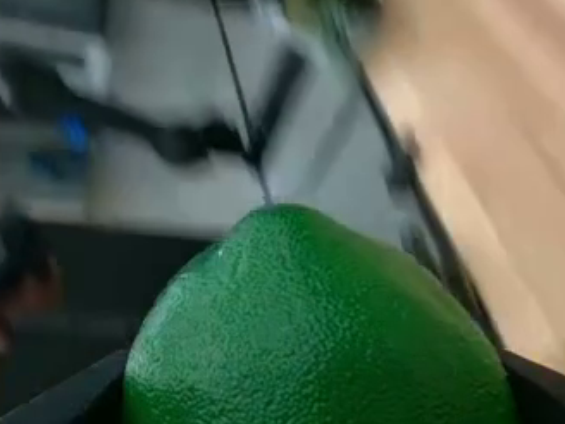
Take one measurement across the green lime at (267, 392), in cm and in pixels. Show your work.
Physical size ≈ 6.0 cm
Endpoints: (124, 392), (510, 392)
Apparent size = 510 - 124 = 386 px
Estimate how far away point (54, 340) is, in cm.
211.9
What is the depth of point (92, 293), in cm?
230.8
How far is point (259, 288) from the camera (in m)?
0.084
